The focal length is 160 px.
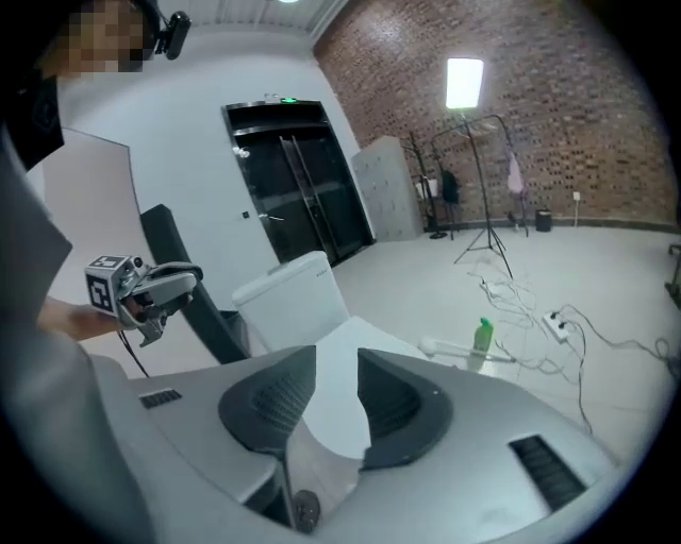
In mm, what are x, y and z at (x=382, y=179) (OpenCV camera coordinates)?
(834, -1591, 2538)

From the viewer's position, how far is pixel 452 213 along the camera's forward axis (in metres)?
2.189

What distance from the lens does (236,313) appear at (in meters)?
2.010

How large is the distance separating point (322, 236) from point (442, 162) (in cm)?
236.7

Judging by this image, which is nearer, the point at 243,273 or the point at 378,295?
the point at 378,295

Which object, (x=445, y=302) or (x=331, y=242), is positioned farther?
(x=331, y=242)

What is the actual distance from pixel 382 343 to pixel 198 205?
2.537m

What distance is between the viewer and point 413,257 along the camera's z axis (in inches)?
78.54

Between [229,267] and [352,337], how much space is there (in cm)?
210.2

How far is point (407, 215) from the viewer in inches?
100.00

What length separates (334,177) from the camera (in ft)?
9.572

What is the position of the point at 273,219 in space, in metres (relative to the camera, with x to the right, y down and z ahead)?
(-0.961, -0.791, 2.382)

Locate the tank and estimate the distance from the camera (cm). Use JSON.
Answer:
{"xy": [288, 295], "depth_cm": 52.7}

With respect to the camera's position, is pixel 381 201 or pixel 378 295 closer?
pixel 378 295

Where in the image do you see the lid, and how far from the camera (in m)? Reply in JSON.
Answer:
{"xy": [337, 409], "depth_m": 0.329}

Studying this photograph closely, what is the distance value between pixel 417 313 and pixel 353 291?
0.813 meters

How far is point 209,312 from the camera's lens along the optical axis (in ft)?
2.546

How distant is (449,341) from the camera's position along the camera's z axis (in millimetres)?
741

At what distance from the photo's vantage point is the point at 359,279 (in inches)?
79.39
